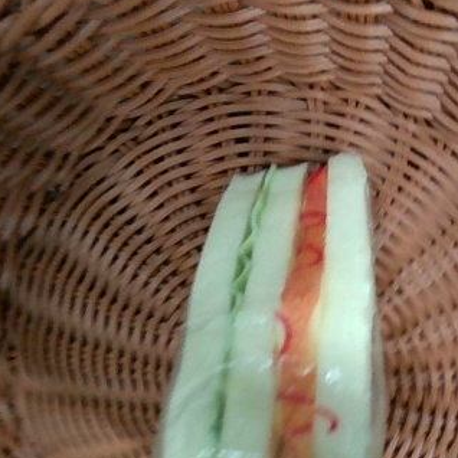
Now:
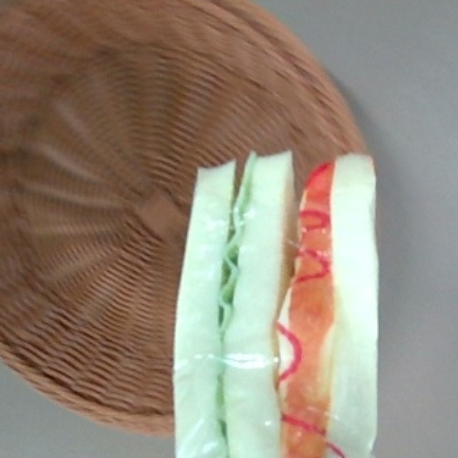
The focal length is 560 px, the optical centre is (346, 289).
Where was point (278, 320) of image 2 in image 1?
moved
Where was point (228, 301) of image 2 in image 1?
moved
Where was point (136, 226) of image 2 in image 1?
hidden
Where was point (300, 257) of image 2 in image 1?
moved
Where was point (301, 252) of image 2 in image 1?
moved
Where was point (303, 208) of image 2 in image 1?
moved
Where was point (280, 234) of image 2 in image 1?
moved
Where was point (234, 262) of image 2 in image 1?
moved
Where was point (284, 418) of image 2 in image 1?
moved
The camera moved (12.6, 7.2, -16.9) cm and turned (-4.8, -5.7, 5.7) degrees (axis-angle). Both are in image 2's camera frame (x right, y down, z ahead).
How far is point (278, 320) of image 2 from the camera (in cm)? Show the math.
In image 1: it moved, so can't triangulate
Depth by eye ≈ 12.6 cm
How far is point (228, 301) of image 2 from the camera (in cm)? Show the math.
In image 1: it moved, so can't triangulate
Depth by eye ≈ 13.1 cm
